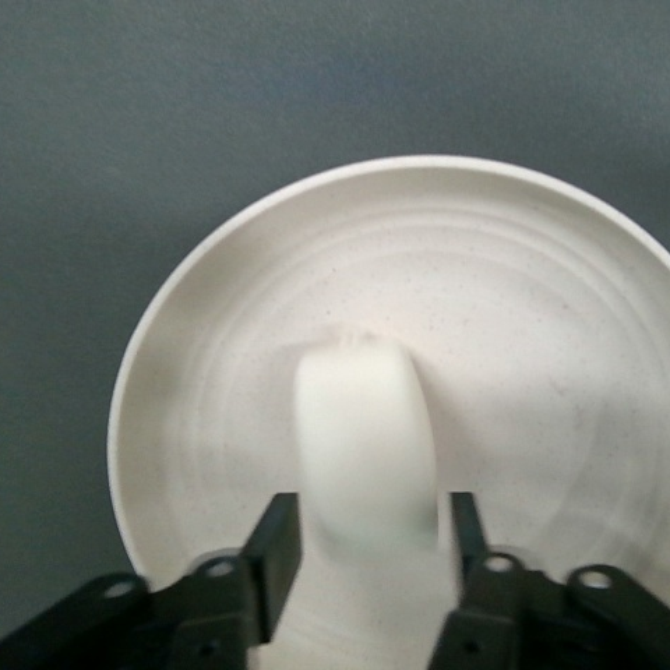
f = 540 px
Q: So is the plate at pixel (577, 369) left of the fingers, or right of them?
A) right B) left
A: A
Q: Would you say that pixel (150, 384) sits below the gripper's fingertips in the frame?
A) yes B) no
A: B
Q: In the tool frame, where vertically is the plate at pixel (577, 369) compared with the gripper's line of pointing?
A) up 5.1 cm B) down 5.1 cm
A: A
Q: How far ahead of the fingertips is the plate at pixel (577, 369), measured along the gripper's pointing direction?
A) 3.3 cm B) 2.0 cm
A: B
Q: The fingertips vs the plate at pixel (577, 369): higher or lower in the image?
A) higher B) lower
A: B
